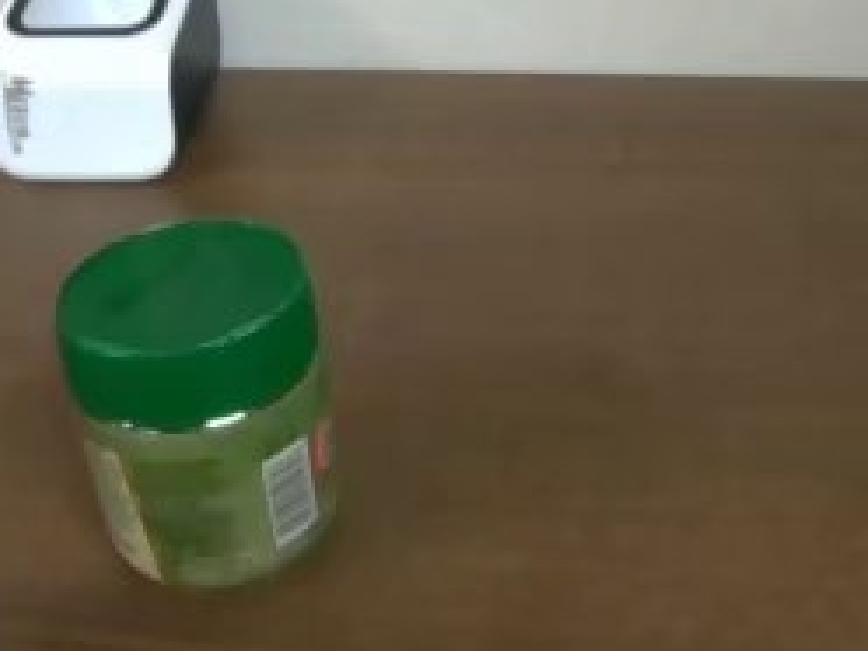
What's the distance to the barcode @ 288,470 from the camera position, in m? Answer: It's roughly 0.303 meters from the lens.
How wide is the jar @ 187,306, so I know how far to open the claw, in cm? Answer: I'd say 6.2 centimeters.
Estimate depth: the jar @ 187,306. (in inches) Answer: Its depth is about 11.4 inches.
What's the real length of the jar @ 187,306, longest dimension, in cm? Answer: Approximately 10.0 centimeters.
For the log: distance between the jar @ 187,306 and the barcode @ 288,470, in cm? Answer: roughly 5.3 centimeters
